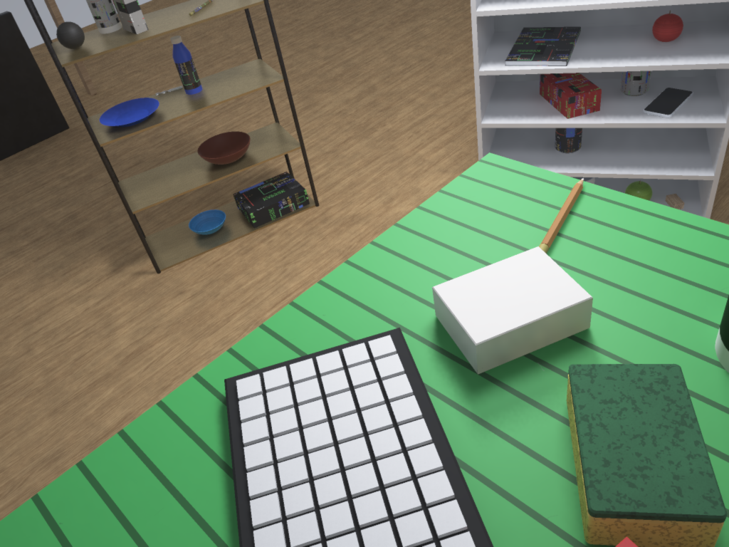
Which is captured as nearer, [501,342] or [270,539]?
[270,539]

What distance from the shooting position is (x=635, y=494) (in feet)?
1.012

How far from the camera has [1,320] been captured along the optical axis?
1930 mm

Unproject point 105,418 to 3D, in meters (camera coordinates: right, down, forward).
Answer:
(-0.642, 0.359, 1.556)

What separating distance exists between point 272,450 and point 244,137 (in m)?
1.757

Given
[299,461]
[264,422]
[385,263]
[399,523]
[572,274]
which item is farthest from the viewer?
[385,263]

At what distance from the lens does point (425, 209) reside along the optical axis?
58.2 centimetres

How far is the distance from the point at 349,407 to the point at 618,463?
160mm

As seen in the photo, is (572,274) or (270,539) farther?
(572,274)

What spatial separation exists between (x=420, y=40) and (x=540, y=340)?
117.08 inches

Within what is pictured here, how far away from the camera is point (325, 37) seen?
11.161 ft

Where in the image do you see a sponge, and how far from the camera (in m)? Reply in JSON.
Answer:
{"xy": [641, 457], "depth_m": 0.323}

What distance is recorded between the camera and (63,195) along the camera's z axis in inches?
98.16

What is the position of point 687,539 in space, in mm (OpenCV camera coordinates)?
(159, 131, 310)

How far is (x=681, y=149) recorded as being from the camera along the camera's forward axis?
1753mm

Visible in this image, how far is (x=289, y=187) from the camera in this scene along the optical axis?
2132mm

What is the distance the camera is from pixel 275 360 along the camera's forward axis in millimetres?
465

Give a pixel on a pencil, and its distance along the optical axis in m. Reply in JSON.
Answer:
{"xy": [561, 216], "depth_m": 0.528}

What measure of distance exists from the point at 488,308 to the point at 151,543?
0.839 feet
